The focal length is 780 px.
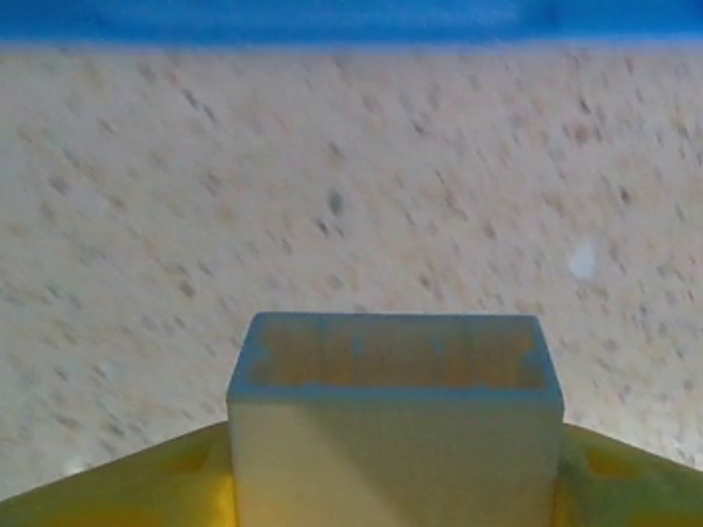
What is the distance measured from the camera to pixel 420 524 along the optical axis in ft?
0.26

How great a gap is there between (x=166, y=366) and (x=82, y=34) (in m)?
0.10

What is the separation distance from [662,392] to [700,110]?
0.241 ft

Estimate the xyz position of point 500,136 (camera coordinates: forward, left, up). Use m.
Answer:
(0.184, -0.036, 0.031)

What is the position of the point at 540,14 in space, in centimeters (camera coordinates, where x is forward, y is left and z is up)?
(12.4, -3.1, 4.1)

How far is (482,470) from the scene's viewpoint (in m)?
0.08

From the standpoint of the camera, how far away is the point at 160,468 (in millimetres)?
80

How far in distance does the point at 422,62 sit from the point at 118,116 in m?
0.07

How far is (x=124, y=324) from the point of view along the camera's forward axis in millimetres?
191

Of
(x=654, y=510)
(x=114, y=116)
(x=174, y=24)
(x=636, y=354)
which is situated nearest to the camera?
(x=654, y=510)

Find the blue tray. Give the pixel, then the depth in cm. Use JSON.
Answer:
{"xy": [246, 4], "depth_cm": 12.1}

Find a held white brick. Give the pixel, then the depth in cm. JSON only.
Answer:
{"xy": [396, 476], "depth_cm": 7.8}

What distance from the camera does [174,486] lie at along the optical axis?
7.6cm

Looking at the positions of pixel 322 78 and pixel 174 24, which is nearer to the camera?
pixel 174 24

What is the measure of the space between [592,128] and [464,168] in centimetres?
3.3

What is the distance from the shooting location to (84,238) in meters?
0.18

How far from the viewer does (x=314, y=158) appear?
183 mm

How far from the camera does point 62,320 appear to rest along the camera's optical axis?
0.623 ft
